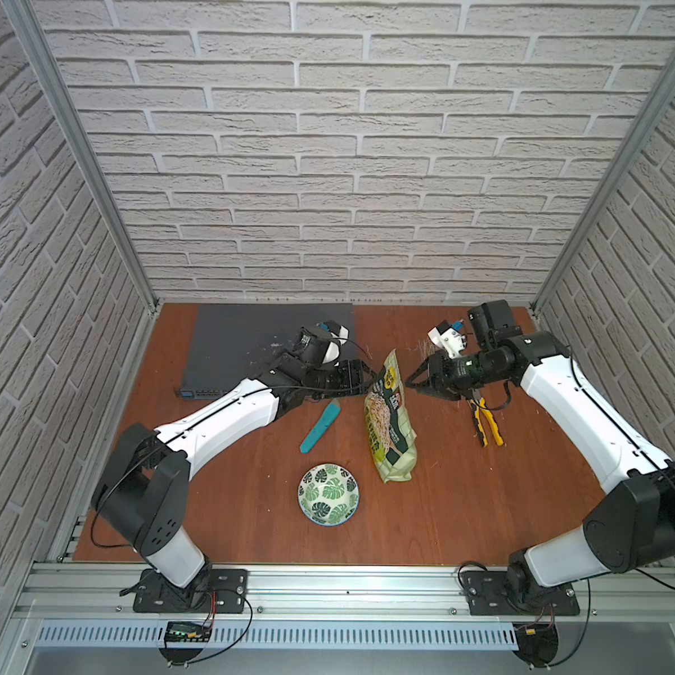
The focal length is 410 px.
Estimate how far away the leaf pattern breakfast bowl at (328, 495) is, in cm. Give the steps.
Edge pixels: (297, 495), (359, 495)
Physical size ≈ 12.8 cm
Size in the image = 359 - 297 = 62 px
Depth = focal length × physical size / size in the image = 410 × 12.8 / 62 = 84.6 cm
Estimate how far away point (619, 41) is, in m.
0.755
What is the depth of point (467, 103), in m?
0.841
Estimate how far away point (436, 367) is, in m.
0.729
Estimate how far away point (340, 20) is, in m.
0.729
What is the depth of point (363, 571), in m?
0.803
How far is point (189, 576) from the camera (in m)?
0.631
